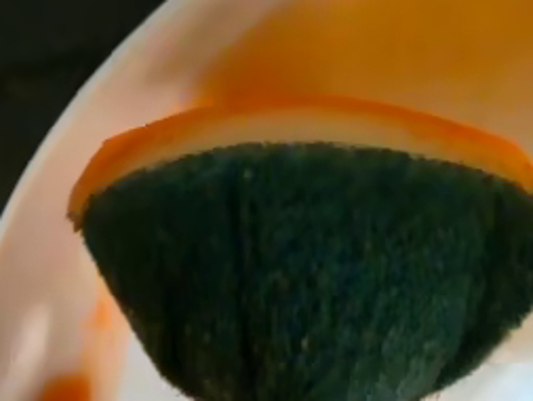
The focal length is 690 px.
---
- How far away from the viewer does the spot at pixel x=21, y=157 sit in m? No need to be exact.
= 0.12
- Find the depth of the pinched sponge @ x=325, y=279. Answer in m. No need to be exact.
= 0.07
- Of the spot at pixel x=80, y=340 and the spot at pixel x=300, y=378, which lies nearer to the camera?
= spot at pixel x=300, y=378
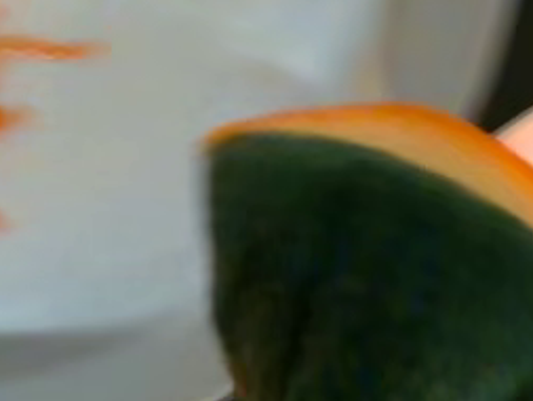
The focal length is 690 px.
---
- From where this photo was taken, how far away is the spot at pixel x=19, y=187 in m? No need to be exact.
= 0.13
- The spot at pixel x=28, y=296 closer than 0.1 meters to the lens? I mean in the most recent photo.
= nope
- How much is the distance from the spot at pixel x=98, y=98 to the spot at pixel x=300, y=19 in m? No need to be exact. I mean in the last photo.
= 0.04
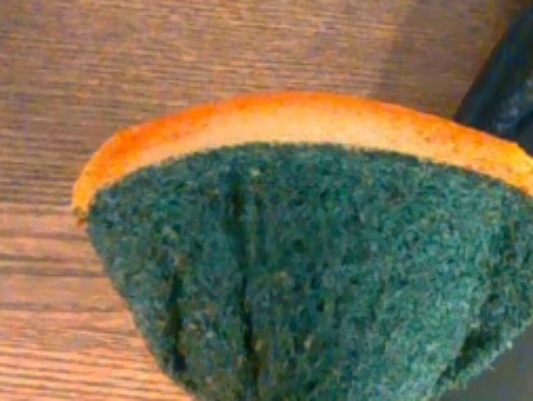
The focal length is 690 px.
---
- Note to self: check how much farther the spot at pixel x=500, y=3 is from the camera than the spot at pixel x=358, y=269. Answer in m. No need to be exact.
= 0.13
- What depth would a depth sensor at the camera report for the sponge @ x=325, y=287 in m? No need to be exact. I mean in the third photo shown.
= 0.07
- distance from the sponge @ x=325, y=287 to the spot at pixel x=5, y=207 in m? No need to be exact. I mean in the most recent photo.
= 0.15
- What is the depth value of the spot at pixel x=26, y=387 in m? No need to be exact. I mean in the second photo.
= 0.12
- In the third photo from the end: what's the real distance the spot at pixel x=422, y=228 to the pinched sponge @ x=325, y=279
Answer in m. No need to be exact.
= 0.01
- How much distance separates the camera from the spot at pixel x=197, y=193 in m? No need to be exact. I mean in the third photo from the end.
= 0.07
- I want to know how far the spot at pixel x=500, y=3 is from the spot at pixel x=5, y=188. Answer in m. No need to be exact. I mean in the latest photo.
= 0.15
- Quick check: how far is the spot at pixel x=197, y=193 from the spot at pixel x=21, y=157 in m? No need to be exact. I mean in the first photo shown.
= 0.06
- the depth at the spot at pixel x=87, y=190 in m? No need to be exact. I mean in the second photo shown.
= 0.13
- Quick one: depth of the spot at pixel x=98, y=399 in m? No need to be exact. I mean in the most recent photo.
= 0.20
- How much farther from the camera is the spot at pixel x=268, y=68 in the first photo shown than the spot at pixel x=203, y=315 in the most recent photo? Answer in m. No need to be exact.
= 0.04
